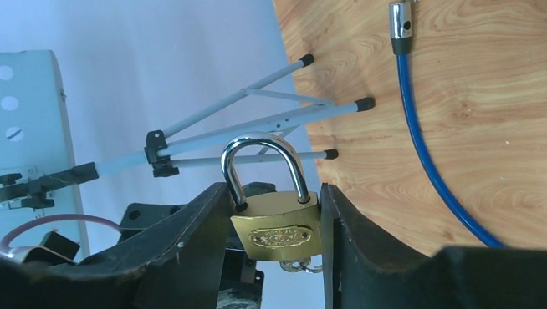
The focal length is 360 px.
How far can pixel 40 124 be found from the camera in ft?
1.686

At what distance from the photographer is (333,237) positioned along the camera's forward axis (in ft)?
0.285

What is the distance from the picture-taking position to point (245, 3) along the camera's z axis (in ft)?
2.560

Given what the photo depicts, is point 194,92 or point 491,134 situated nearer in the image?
point 491,134

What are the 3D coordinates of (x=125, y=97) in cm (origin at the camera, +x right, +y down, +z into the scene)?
(-28.8, -11.2, 70.6)

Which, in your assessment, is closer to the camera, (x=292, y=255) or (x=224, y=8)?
(x=292, y=255)

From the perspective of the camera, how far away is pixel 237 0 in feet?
2.544

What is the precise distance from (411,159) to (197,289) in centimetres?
44.1

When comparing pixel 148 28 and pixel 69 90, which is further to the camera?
pixel 148 28

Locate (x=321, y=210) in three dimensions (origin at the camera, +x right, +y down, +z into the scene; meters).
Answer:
(0.014, 0.017, 0.106)

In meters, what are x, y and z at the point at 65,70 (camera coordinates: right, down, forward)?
(-0.387, -0.157, 0.674)

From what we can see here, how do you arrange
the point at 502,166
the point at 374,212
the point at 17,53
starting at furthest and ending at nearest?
the point at 374,212, the point at 17,53, the point at 502,166

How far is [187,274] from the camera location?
0.286 ft

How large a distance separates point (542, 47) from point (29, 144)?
0.611 meters

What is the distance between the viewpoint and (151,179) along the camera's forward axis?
72.4 centimetres

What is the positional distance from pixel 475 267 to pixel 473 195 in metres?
0.426

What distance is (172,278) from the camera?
0.252 ft

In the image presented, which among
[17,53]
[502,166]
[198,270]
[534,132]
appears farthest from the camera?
[17,53]

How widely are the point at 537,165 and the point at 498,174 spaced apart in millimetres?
44

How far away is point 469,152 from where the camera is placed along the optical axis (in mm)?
389

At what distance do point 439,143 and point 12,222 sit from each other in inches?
22.44

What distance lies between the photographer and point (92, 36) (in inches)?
27.09

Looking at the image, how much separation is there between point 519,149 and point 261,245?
11.90 inches
